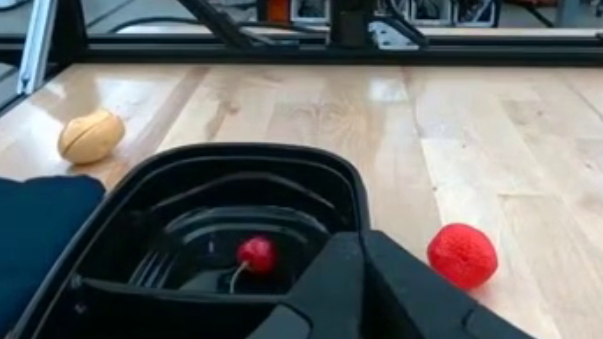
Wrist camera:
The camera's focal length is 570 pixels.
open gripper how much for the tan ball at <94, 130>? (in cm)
3.6 cm
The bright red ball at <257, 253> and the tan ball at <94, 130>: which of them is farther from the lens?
The tan ball
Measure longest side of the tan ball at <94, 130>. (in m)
0.055 m
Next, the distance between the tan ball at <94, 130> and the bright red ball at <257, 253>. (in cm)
20.8 cm
